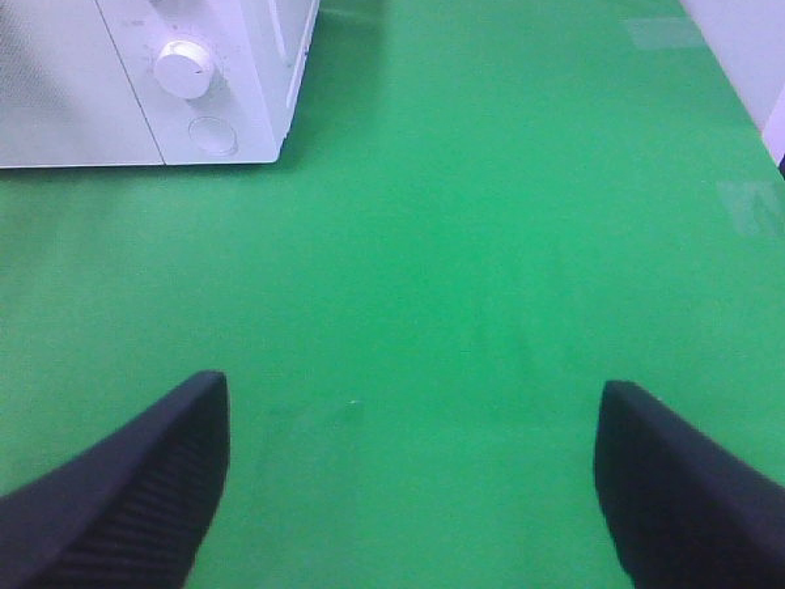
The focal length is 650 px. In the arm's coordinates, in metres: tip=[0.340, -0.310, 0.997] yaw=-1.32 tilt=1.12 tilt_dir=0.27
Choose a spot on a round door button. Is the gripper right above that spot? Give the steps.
Round door button: pixel (185, 66)
Going straight down, the gripper lands: below the image
Offset right in the image ≈ -0.154 m
Offset up in the image ≈ 0.331 m
Image right, in the arm's axes = (cos(yaw), sin(yaw)) = (cos(-1.32), sin(-1.32)) = (0.248, -0.969)
Image up, in the arm's axes = (-sin(yaw), cos(yaw)) = (0.969, 0.248)
Move = offset right × image right + offset up × image up = -0.154 × (0.248, -0.969) + 0.331 × (0.969, 0.248) = (0.283, 0.231) m
Target = tip + move = (0.340, -0.310) + (0.283, 0.231) = (0.623, -0.079) m
Distance to move = √(0.283² + 0.231²) = 0.365 m
Lined up (within 0.02 m)? 0.365 ≥ 0.02, so no
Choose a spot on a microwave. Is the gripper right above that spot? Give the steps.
Microwave: pixel (138, 62)
Going straight down, the gripper lands: below the image
Offset right in the image ≈ -0.191 m
Offset up in the image ≈ 0.346 m
Image right, in the arm's axes = (cos(yaw), sin(yaw)) = (cos(-1.32), sin(-1.32)) = (0.248, -0.969)
Image up, in the arm's axes = (-sin(yaw), cos(yaw)) = (0.969, 0.248)
Move = offset right × image right + offset up × image up = -0.191 × (0.248, -0.969) + 0.346 × (0.969, 0.248) = (0.288, 0.271) m
Target = tip + move = (0.340, -0.310) + (0.288, 0.271) = (0.628, -0.039) m
Distance to move = √(0.288² + 0.271²) = 0.395 m
Lined up (within 0.02 m)? 0.395 ≥ 0.02, so no
